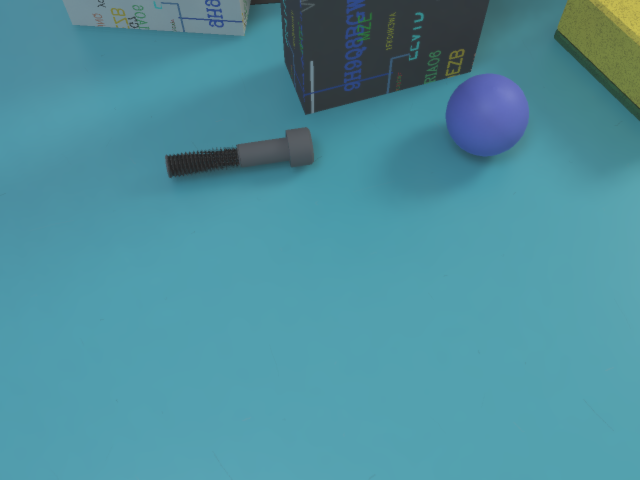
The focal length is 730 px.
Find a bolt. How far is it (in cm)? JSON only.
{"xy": [247, 154], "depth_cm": 35.5}
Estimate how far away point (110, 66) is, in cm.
40.1
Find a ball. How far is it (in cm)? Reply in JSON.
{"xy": [487, 114], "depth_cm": 33.9}
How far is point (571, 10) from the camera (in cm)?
38.4
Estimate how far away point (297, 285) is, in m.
0.34
